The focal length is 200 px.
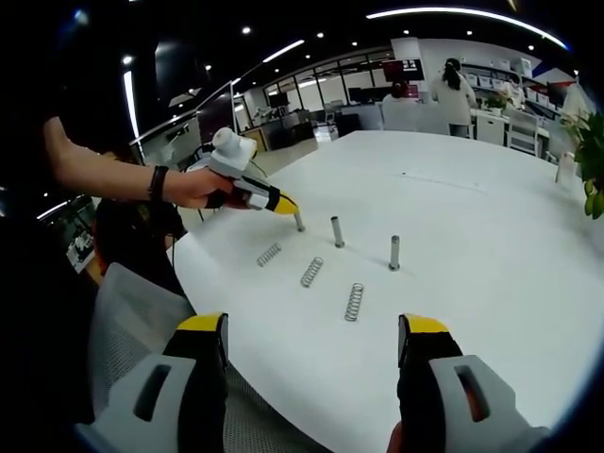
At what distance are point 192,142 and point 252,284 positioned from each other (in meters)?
6.056

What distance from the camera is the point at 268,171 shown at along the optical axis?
3.396 metres

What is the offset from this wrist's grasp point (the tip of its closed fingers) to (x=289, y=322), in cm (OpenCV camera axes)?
(-3.2, 6.2, 12.5)

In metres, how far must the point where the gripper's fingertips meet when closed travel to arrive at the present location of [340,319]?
0.128

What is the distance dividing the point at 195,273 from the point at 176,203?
0.175 m

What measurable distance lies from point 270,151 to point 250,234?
486.1cm

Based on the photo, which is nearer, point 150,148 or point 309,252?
point 309,252

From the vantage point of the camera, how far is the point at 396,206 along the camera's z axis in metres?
0.400

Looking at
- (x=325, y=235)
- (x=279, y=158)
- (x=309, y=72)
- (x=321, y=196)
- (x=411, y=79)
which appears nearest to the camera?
(x=325, y=235)

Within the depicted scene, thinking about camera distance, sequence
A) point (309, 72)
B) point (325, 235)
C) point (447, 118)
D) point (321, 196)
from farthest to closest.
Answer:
point (309, 72) → point (447, 118) → point (321, 196) → point (325, 235)

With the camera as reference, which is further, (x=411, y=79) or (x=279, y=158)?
(x=279, y=158)

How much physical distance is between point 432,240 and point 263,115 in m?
5.544

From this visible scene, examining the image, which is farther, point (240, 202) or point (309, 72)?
point (309, 72)

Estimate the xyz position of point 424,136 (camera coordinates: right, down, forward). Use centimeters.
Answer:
(58.0, -47.9, 81.2)

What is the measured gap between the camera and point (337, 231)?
0.327 m

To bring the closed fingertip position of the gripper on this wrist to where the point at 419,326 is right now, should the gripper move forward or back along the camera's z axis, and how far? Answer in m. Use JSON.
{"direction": "back", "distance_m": 0.053}

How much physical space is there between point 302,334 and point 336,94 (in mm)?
6208

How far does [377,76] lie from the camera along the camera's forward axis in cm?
409.5

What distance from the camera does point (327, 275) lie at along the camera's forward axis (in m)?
0.302

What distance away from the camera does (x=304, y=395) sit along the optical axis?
164 mm

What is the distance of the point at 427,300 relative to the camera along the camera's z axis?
0.218 metres

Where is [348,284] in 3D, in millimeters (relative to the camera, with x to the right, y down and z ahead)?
(56, 78, 278)

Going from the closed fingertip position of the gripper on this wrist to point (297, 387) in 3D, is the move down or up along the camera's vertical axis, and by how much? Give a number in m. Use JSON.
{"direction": "down", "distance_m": 0.114}

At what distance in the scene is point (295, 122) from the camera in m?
4.776

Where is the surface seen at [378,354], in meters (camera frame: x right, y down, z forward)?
(0.078, 0.139, 0.185)

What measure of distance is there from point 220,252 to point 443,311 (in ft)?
1.450

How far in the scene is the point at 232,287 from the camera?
0.328 m
